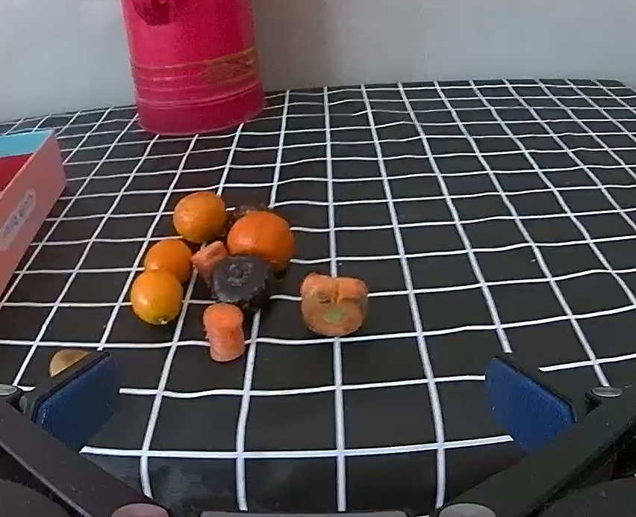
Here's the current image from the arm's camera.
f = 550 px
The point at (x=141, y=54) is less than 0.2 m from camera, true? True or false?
False.
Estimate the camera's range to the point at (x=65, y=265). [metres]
~0.377 m.
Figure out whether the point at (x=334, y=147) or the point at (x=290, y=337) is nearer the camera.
The point at (x=290, y=337).
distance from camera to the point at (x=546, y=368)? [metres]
~0.270 m.
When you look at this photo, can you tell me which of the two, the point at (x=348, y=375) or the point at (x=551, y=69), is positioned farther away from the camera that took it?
The point at (x=551, y=69).
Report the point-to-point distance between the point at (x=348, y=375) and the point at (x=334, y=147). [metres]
~0.285 m.
